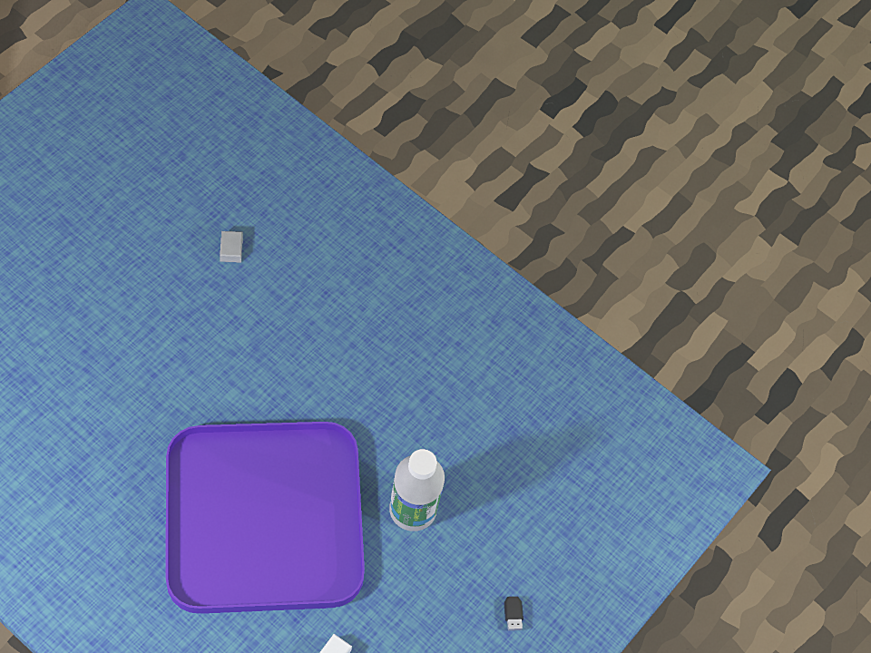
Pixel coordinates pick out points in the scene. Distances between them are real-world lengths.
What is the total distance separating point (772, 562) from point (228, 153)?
128.5 centimetres

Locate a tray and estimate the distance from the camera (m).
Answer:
(263, 517), 1.831 m

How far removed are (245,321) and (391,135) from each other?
123.6 cm

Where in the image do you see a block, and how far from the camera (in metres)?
(230, 247), 1.976 metres

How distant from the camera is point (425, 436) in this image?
1899 millimetres

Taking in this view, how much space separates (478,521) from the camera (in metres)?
1.856

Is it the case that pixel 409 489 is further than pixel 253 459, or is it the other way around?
pixel 253 459

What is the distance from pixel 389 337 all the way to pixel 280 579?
0.337 m

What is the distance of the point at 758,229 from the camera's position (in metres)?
3.094

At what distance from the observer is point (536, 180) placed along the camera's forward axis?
10.175 feet

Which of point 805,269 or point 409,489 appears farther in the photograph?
point 805,269

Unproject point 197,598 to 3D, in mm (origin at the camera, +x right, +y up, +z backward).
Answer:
(-266, -304, -1780)

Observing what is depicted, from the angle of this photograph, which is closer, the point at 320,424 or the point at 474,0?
the point at 320,424

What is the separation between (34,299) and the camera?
1.937m

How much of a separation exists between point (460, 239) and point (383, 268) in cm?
10.8

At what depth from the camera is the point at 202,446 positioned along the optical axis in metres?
1.865

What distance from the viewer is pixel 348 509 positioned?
1845 mm

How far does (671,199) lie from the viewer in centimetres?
311.0

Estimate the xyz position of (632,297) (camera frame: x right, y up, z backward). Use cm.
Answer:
(37.2, 5.4, -299.9)
